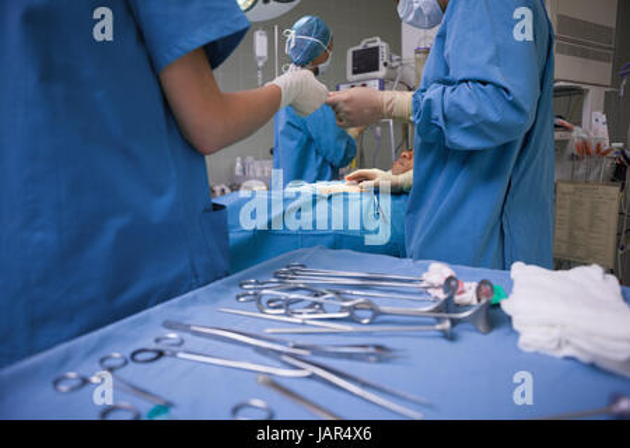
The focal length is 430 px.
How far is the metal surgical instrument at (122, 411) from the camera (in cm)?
43.2
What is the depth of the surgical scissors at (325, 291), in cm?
78.1
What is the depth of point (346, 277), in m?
0.883
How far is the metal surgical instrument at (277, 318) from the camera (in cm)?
66.1
